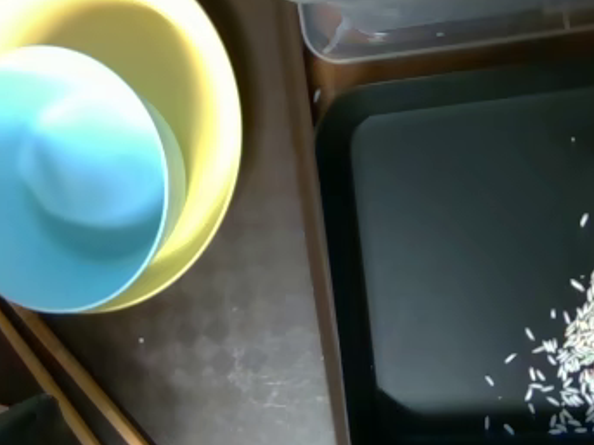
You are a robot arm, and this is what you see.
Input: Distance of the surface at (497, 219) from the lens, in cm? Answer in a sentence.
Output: In this image, the depth of the surface at (497, 219) is roughly 26.3 centimeters.
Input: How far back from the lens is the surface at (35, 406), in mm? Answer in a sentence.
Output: The surface at (35, 406) sits 90 millimeters from the camera.
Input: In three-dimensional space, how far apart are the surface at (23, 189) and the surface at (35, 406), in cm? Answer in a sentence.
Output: distance from the surface at (23, 189) to the surface at (35, 406) is roughly 24.9 centimeters
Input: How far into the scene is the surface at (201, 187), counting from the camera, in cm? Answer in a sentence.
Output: The surface at (201, 187) lies at roughly 28.9 centimeters from the camera.
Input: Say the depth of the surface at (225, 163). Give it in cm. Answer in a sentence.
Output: The distance between the lens and the surface at (225, 163) is 28.2 centimeters.
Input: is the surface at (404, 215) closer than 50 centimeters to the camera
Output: Yes
